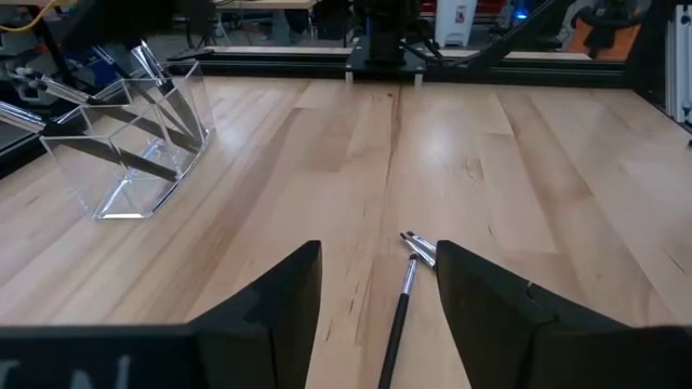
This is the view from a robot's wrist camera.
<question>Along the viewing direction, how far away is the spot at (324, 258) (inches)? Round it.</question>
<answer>10 in.</answer>
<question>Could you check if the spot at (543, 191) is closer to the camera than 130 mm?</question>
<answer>No.</answer>
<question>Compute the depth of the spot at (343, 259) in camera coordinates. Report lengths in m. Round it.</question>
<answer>0.26 m.</answer>
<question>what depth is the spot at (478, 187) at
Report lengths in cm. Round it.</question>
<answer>33 cm.</answer>
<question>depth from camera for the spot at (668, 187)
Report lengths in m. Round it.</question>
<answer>0.32 m.</answer>
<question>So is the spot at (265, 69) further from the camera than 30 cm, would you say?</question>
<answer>Yes.</answer>
